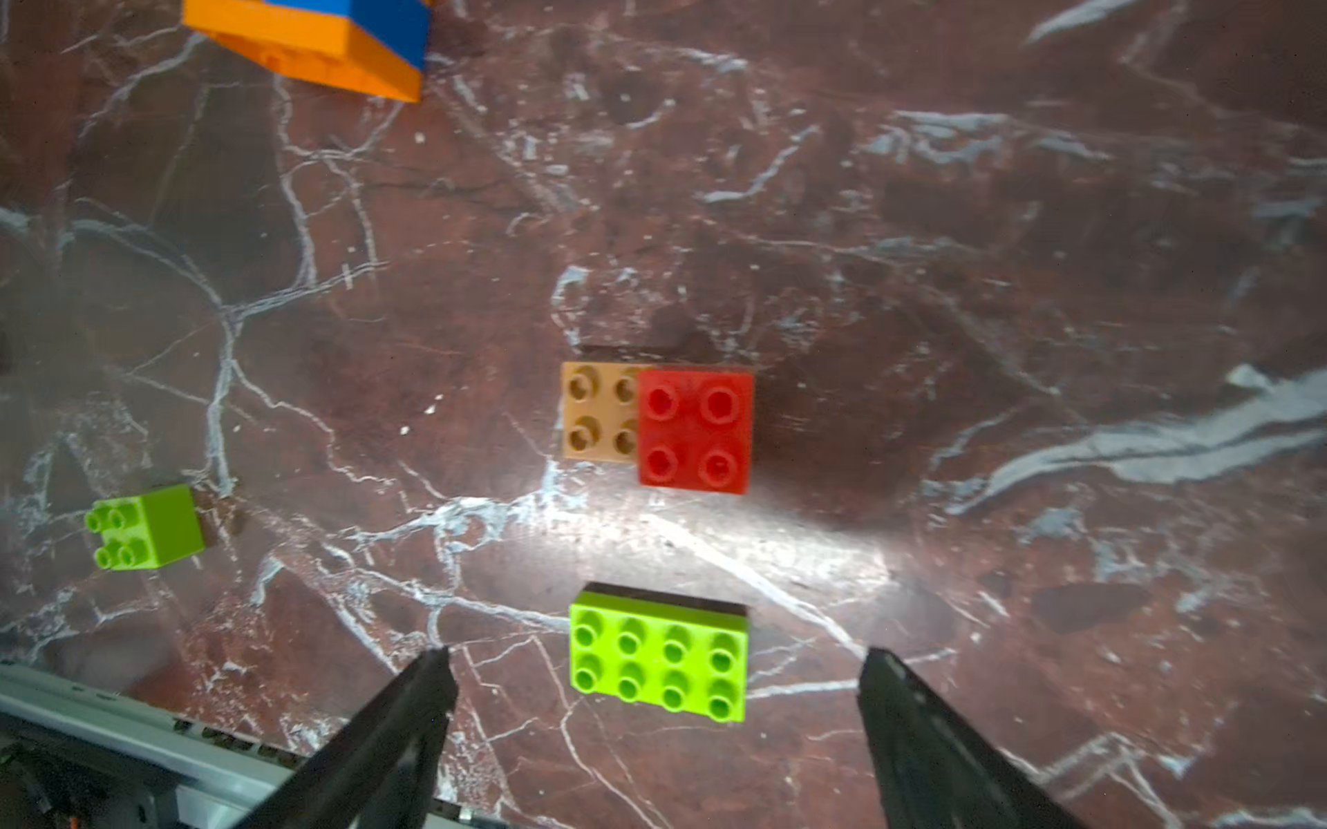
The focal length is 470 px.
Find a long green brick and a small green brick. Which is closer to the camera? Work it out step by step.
Long green brick: at (661, 664), depth ≈ 16.6 cm
Small green brick: at (144, 526), depth ≈ 20.8 cm
Depths: 16.6 < 20.8
Closer to the camera: long green brick
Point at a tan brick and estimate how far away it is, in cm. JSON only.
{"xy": [593, 410], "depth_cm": 15.7}
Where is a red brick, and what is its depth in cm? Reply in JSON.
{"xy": [694, 430], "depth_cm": 12.9}
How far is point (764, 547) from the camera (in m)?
0.16
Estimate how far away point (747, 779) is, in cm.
17.4
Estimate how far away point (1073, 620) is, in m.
0.14
